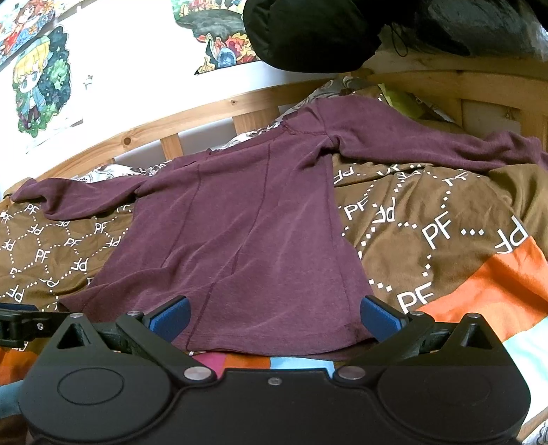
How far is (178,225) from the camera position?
14.52 inches

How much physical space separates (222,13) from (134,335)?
75.6cm

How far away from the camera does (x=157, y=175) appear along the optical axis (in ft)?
1.648

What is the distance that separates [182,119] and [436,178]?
55.7cm

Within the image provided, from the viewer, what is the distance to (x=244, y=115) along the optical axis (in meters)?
0.612

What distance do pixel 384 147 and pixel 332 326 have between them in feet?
0.822

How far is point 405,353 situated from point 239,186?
36.5 cm

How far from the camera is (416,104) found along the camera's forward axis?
41.9 cm

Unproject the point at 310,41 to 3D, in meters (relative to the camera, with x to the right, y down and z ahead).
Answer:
(0.059, -0.302, 0.355)

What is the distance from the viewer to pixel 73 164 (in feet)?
1.721

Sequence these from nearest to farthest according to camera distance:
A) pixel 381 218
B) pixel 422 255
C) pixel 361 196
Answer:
pixel 422 255 → pixel 381 218 → pixel 361 196

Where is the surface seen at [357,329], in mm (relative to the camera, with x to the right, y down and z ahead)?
(58, 74, 164)

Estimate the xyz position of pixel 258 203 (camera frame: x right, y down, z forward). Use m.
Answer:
(-0.021, -0.027, 0.360)

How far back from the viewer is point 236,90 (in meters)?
0.631

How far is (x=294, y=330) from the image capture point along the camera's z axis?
0.186 meters

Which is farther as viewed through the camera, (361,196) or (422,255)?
(361,196)

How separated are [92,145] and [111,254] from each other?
436mm

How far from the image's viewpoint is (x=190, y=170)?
1.447 feet

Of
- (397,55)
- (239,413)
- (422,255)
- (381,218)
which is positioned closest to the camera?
(239,413)

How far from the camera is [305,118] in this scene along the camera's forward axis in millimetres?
450

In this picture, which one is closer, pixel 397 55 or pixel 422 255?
pixel 422 255

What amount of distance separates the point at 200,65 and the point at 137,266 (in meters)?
0.540

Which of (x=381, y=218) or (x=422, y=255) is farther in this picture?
(x=381, y=218)
